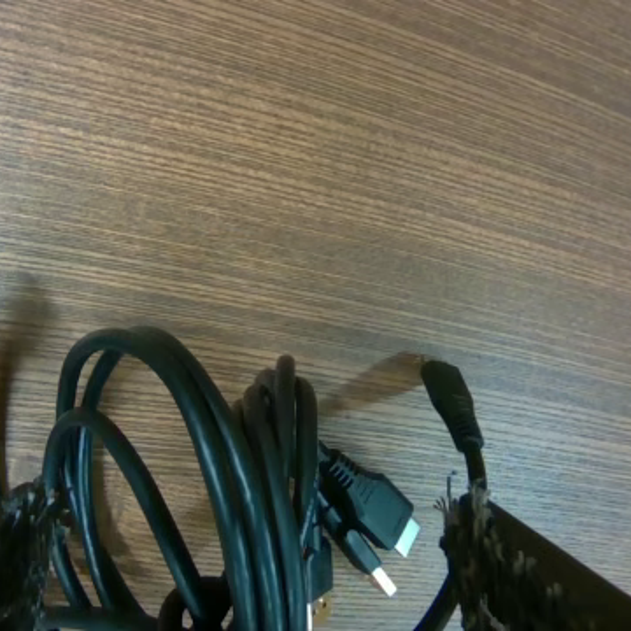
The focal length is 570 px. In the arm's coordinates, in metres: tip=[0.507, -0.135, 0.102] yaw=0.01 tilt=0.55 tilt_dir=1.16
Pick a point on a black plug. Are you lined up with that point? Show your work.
Black plug: at (368, 500)
Going straight down, the gripper lands at: (225, 483)
Error right in the image ≈ 0.070 m
Error up in the image ≈ -0.028 m
Image right, in the arm's axes = (cos(yaw), sin(yaw)) = (cos(0.01), sin(0.01)) = (1.000, 0.010)
Image up, in the arm's axes = (-sin(yaw), cos(yaw)) = (-0.010, 1.000)
Move = error right × image right + error up × image up = 0.070 × (1.000, 0.010) + (-0.028) × (-0.010, 1.000) = (0.070, -0.027) m
Goal = tip + move = (0.507, -0.135) + (0.070, -0.027) = (0.577, -0.162) m
Distance to move = √(0.070² + (-0.027)²) = 0.075 m
Lined up (within 0.02 m)? 0.075 ≥ 0.02, so no
